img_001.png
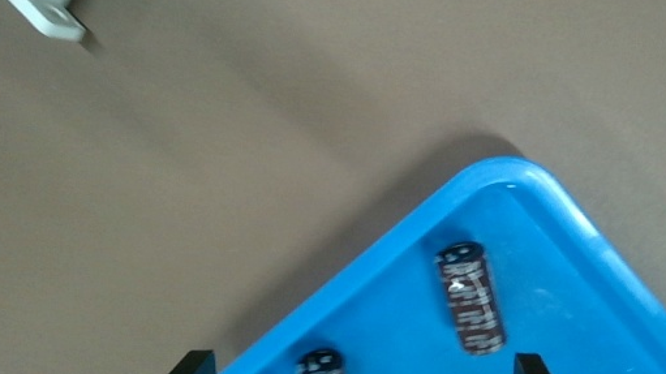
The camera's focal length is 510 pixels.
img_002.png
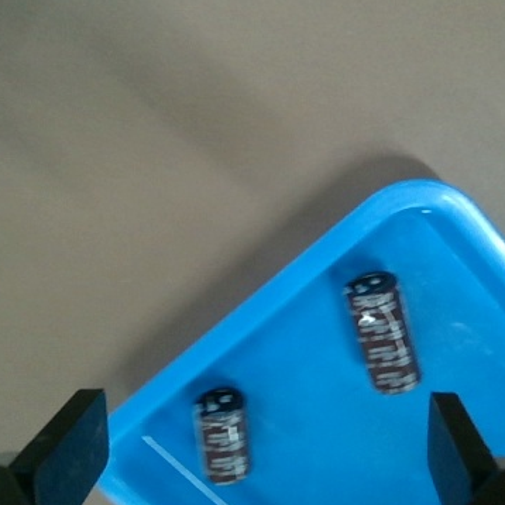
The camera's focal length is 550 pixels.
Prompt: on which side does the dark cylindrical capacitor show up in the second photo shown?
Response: Right

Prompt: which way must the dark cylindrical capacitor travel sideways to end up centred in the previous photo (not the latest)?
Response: Left

